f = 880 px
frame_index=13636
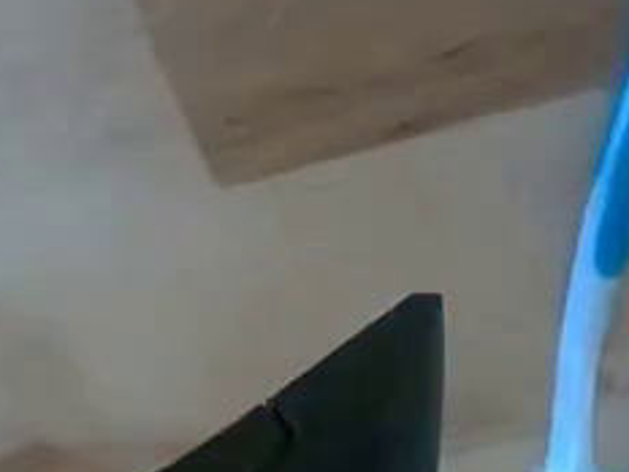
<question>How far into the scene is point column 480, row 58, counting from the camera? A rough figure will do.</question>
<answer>About 4 inches</answer>
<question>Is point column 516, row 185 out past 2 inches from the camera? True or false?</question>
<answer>True</answer>
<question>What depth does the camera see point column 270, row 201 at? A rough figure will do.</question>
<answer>About 5 inches</answer>
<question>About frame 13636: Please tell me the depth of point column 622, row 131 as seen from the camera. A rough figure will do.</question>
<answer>About 4 inches</answer>
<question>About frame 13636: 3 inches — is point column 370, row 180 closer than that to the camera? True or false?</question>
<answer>False</answer>
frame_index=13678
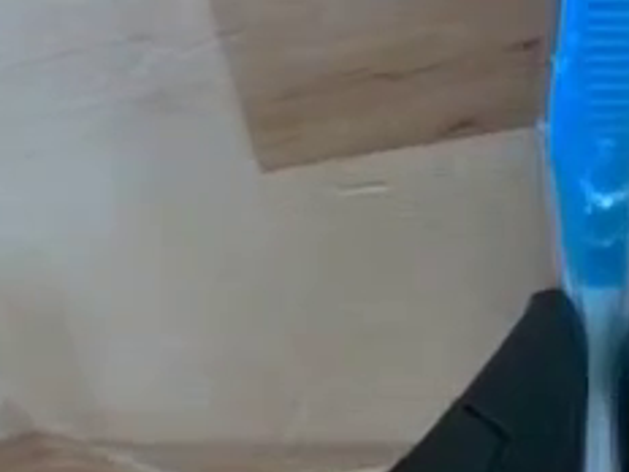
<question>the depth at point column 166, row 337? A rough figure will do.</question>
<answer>About 5 inches</answer>
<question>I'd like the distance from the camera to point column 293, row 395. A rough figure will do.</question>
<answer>About 5 inches</answer>
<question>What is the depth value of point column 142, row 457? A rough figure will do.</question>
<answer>About 5 inches</answer>
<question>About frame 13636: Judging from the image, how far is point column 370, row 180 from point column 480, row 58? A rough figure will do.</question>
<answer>About 1 inch</answer>
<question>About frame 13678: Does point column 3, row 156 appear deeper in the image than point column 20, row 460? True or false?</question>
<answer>False</answer>
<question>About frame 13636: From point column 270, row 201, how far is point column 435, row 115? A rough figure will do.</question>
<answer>About 1 inch</answer>
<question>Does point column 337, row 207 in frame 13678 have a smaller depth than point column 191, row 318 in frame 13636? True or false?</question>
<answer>True</answer>
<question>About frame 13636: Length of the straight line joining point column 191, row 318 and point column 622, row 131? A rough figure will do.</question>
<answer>About 3 inches</answer>
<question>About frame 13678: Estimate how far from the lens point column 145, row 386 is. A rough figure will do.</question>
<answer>About 5 inches</answer>
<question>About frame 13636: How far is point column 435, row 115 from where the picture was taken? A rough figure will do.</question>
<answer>About 5 inches</answer>
